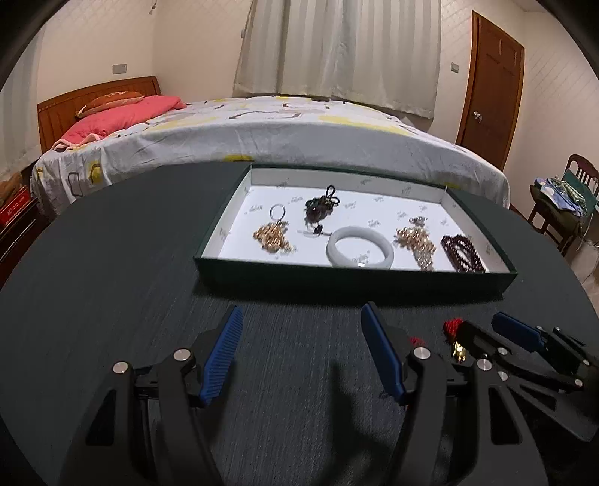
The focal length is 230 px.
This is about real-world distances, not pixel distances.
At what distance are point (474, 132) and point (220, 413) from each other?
8.320 feet

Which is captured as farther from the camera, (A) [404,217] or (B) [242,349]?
(A) [404,217]

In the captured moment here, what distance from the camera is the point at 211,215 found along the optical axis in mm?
278

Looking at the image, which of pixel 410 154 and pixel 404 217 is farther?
pixel 410 154

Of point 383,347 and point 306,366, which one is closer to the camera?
point 383,347

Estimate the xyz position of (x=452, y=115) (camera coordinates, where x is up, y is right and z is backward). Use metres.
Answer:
(1.250, 1.376, -1.486)

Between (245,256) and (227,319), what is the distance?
119 mm

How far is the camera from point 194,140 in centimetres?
49.7

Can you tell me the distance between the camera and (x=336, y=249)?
218 millimetres

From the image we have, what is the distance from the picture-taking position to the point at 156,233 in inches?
9.57

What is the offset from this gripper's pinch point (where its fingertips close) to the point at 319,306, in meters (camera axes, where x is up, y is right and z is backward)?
(-0.009, 0.014, -0.048)

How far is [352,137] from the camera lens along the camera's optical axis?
0.485 metres

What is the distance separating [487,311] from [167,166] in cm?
66.3

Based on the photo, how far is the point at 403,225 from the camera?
0.277 meters

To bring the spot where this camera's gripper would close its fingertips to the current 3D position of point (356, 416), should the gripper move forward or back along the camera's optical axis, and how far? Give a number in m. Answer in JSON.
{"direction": "back", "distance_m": 0.018}

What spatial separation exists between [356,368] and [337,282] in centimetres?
6.6

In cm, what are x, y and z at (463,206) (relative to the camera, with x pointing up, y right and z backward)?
(6.8, 24.5, -28.1)

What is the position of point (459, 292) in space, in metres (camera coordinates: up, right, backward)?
(-0.041, 0.155, -0.184)

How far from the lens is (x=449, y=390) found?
0.198 ft

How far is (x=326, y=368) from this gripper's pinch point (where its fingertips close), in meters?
0.048

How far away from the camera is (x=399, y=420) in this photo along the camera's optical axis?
108 mm

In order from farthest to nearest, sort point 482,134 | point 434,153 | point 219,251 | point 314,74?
point 482,134
point 314,74
point 434,153
point 219,251

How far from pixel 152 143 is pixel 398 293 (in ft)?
2.236

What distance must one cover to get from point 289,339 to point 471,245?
24.7 centimetres

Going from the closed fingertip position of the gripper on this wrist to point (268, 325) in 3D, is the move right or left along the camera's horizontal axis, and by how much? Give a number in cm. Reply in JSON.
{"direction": "left", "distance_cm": 2.5}

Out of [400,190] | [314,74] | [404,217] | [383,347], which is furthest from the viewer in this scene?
[314,74]

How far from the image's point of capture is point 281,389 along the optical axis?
126 millimetres
